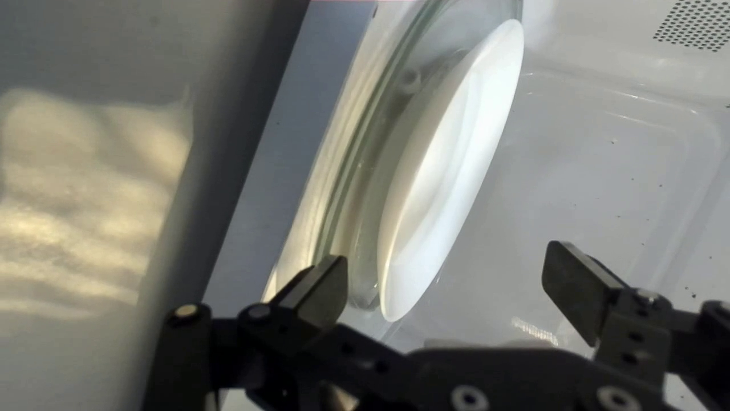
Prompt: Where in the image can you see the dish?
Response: [450, 172]

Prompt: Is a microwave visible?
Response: Yes.

